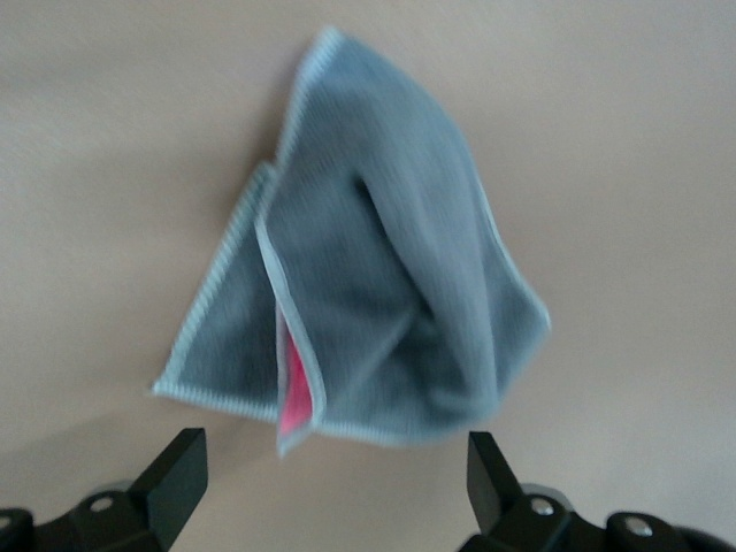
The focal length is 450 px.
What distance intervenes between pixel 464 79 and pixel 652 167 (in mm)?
152

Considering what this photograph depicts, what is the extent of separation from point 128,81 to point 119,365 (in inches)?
4.27

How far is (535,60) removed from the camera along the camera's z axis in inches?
8.80

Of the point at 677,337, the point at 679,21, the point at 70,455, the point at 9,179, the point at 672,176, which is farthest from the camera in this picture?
the point at 677,337

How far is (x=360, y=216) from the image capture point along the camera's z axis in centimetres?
17.2

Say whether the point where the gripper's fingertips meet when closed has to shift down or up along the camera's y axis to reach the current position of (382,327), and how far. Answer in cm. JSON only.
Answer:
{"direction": "up", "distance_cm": 3.8}

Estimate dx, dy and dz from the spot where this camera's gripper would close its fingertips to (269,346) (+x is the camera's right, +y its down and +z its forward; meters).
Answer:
(-0.035, -0.029, 0.036)

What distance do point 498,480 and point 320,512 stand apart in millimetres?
153

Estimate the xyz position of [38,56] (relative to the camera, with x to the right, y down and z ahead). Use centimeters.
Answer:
(-10.9, -7.3, 14.5)

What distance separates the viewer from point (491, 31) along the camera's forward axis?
0.210 metres

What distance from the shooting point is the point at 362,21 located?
0.185m

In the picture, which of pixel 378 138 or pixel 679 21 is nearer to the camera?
pixel 378 138

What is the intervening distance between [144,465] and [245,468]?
4.5 cm

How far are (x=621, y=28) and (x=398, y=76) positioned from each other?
15.1 cm

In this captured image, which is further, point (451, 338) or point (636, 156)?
point (636, 156)

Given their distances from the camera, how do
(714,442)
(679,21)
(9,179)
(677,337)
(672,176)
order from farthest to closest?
(714,442)
(677,337)
(672,176)
(679,21)
(9,179)

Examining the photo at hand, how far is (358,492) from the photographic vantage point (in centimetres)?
24.4

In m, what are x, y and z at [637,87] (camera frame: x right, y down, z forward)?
(0.155, -0.111, 0.257)

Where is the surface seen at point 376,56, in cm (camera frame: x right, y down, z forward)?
(0.2, -8.8, 17.6)

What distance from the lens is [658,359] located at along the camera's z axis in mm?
331

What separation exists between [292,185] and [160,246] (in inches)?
2.28

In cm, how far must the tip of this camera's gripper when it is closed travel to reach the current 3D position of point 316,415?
1.9

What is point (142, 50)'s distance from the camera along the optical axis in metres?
0.156

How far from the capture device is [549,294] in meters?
0.267

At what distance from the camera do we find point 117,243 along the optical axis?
16.8cm

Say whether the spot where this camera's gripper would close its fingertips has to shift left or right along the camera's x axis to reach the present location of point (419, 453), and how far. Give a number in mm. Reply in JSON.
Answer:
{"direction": "right", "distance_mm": 39}

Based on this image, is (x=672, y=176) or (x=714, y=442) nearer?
(x=672, y=176)
